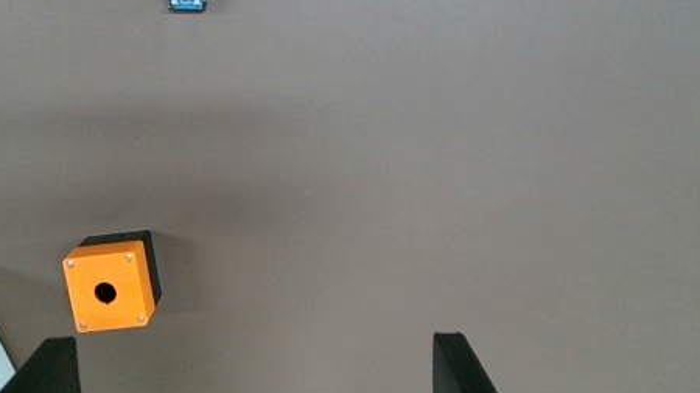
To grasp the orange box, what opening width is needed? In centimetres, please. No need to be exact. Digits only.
9
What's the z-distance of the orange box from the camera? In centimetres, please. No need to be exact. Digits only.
59
